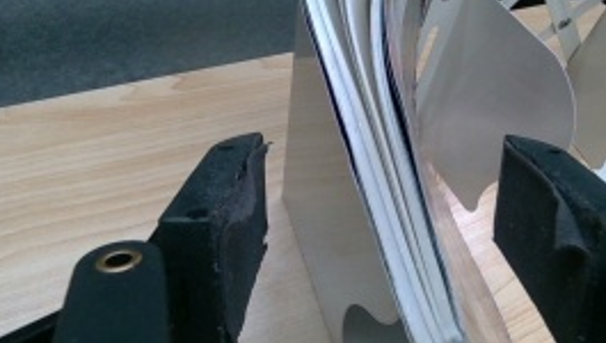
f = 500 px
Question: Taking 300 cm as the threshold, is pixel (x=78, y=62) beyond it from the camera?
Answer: no

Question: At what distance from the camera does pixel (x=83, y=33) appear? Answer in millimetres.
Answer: The camera sees pixel (x=83, y=33) at a depth of 1331 mm.

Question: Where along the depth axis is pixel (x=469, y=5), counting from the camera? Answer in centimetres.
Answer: Seen from the camera, pixel (x=469, y=5) lies at a depth of 25.7 cm.

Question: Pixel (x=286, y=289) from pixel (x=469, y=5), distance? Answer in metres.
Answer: The Euclidean distance from pixel (x=286, y=289) to pixel (x=469, y=5) measures 0.197 m.

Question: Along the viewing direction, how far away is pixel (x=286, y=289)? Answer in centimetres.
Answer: The depth of pixel (x=286, y=289) is 31.2 cm.

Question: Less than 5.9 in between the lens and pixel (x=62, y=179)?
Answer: no

